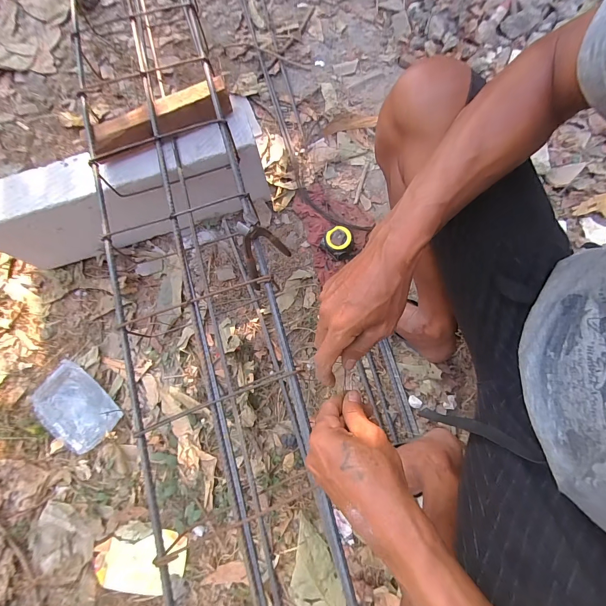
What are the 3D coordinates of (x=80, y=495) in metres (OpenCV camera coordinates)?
(-0.468, 0.405, 0.663)

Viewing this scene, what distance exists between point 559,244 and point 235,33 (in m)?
1.022

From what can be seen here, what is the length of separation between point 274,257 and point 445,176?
49.7 cm

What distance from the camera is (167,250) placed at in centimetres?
77.5

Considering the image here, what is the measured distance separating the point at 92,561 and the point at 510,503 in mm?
754

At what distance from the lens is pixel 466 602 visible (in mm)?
218

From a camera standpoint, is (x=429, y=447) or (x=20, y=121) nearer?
(x=429, y=447)

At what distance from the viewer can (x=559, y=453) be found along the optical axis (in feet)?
1.093

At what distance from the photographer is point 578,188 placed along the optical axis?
0.730 metres

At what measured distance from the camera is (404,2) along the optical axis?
2.950ft

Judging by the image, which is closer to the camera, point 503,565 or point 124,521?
point 503,565

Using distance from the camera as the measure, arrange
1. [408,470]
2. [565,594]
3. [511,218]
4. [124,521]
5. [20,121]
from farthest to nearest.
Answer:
1. [20,121]
2. [124,521]
3. [408,470]
4. [511,218]
5. [565,594]

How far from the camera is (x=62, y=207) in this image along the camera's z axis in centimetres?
59.8

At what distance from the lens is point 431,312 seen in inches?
22.64

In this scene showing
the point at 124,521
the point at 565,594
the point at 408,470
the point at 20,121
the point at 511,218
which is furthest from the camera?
the point at 20,121

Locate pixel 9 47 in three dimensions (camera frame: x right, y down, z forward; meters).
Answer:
(-0.801, -0.696, 0.858)

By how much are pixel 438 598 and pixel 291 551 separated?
0.498 meters

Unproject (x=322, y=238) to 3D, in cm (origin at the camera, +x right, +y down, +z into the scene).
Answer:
(4.5, -14.7, 72.3)

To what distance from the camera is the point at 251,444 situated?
65.8cm

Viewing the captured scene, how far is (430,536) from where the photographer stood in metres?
0.241

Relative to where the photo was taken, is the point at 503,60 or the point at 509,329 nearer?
the point at 509,329

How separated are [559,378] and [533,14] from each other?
0.999 metres

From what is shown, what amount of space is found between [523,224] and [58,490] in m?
0.976
